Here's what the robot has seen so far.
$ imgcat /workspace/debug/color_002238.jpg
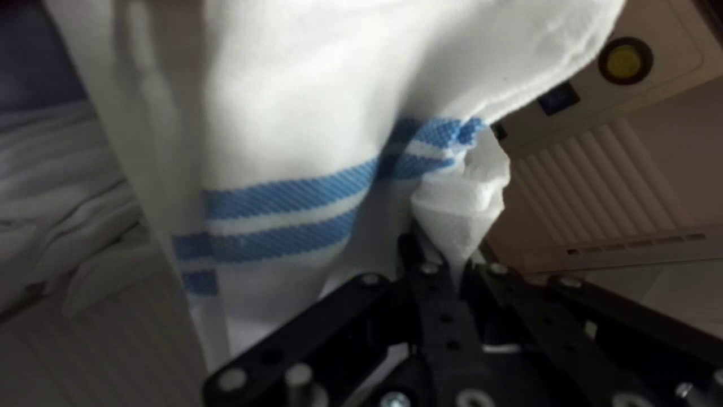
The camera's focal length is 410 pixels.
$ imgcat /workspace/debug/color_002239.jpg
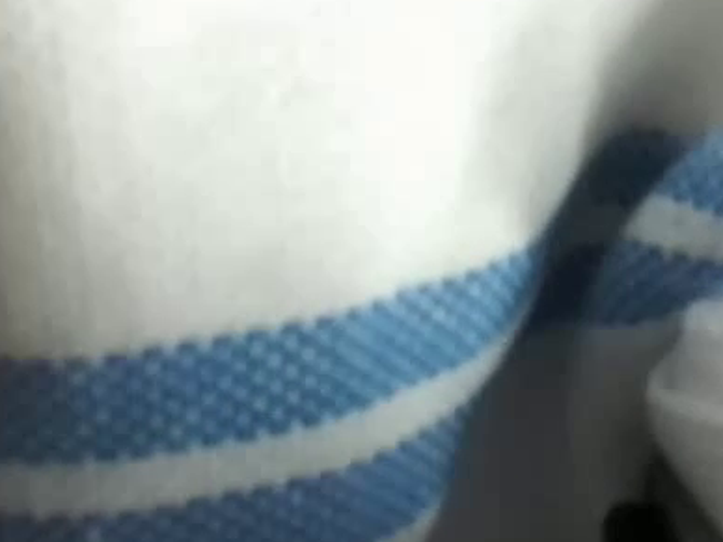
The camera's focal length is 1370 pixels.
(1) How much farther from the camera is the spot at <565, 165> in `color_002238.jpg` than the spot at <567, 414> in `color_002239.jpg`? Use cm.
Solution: 14.0 cm
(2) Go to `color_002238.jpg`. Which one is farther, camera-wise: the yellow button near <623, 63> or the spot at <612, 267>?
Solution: the spot at <612, 267>
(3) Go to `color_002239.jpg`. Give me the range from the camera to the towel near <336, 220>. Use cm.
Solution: about 11.6 cm
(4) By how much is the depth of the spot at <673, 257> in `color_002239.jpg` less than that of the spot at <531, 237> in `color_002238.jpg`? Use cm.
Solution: 21.6 cm
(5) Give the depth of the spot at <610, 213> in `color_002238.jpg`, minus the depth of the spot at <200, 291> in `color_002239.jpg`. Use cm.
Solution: 17.4 cm
